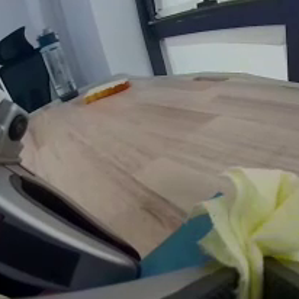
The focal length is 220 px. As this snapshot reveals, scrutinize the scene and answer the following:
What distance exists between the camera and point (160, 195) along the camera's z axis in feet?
0.684

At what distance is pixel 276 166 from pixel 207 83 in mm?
356

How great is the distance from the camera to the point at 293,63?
22.70 inches

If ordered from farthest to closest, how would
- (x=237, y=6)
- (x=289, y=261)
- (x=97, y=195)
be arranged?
1. (x=237, y=6)
2. (x=97, y=195)
3. (x=289, y=261)

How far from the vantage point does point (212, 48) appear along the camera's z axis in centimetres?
94.6

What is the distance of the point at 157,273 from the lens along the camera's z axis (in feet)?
0.431

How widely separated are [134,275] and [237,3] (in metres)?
0.897

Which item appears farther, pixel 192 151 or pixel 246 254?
pixel 192 151

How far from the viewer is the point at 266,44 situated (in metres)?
0.691

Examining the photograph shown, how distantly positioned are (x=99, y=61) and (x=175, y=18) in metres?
0.526

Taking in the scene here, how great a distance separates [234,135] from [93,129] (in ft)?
0.944

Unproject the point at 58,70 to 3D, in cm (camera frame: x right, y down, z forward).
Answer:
(-34.2, -27.7, 83.7)

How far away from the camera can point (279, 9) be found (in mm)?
555

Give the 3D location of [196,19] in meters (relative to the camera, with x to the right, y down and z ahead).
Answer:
(0.170, -0.594, 0.924)

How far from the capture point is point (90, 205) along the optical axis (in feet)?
0.787

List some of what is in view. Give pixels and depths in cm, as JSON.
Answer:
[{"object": "cloth", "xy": [273, 214], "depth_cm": 8.9}]

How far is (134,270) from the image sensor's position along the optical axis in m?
0.123

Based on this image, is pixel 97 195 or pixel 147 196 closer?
pixel 147 196
